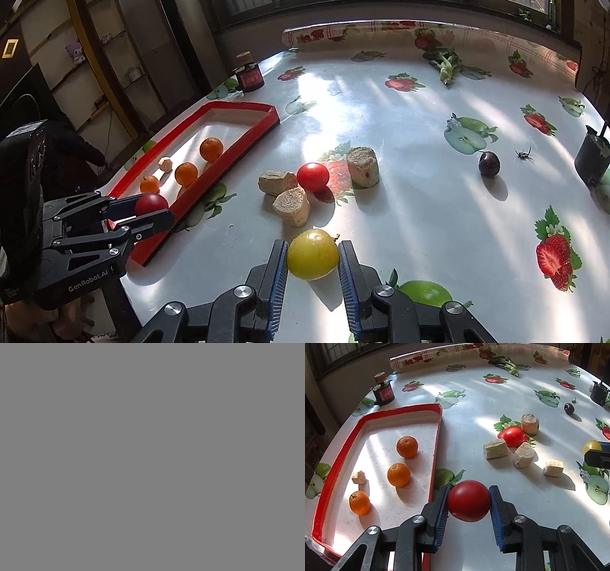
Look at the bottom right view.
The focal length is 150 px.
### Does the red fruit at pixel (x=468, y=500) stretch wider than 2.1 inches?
no

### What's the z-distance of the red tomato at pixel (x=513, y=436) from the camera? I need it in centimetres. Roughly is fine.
24 centimetres

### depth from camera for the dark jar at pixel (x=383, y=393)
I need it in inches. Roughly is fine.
15 inches

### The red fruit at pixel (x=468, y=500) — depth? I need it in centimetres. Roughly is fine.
10 centimetres

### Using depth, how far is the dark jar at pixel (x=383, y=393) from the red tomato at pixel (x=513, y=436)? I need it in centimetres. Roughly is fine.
37 centimetres

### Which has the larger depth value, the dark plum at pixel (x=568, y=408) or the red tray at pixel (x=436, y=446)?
the dark plum

